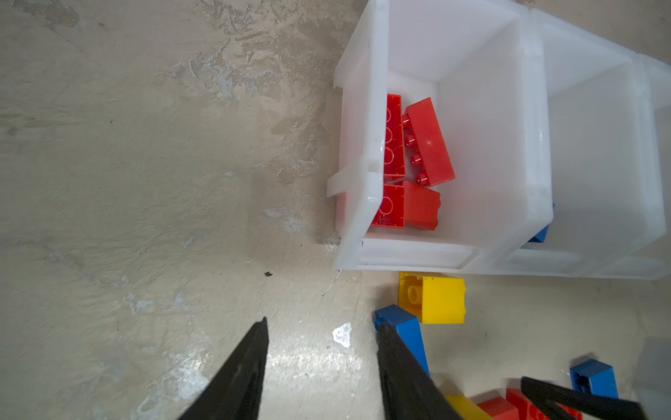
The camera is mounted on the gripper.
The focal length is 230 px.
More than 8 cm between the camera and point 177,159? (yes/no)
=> Yes.
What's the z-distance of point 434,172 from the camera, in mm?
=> About 188 mm.
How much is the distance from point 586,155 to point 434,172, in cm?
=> About 15.4 cm.
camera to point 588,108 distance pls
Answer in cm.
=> About 21.6 cm.
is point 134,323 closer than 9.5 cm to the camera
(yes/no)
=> No.
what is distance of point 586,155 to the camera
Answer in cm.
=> About 21.5 cm.
